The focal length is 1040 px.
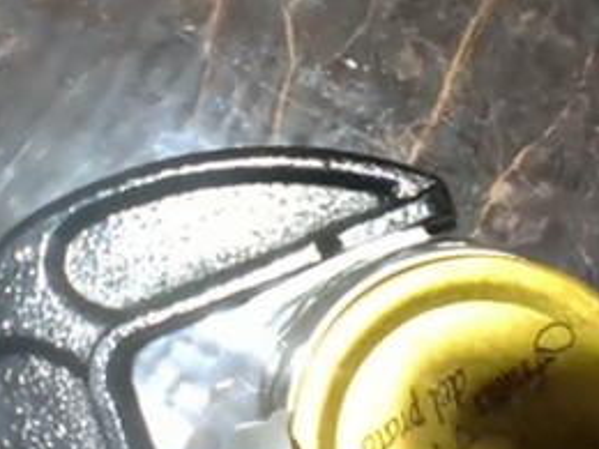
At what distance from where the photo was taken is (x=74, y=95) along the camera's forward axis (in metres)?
0.284

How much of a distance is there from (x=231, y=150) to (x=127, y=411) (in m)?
0.073

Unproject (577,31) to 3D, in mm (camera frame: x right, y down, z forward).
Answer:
(76, -53, 286)

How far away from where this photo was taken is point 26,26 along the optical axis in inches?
11.28

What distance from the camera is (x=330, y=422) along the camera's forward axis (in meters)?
0.179

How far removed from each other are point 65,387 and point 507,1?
158 mm

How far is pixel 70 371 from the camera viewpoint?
26.7 centimetres

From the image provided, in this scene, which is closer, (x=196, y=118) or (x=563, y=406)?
(x=563, y=406)

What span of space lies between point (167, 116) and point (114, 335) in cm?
6.1

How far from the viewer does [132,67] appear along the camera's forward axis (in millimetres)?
285

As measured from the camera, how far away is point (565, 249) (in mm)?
280

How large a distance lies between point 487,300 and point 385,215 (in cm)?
8.7

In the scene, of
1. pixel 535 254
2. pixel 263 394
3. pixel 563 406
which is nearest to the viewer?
pixel 563 406

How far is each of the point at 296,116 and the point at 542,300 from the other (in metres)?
0.119

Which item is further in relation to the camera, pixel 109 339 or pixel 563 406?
pixel 109 339

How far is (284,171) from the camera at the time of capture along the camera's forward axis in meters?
0.269

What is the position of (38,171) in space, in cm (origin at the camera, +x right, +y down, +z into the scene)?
(-7.1, -1.4, 28.2)

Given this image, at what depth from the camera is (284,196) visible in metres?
0.268

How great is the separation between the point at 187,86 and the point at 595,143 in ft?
0.367

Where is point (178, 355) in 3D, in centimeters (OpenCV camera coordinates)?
(-3.2, 3.5, 27.5)

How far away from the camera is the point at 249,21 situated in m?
0.287

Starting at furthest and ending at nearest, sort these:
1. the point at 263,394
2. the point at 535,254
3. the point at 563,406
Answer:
the point at 535,254
the point at 263,394
the point at 563,406

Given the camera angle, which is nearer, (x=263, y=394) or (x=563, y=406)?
(x=563, y=406)
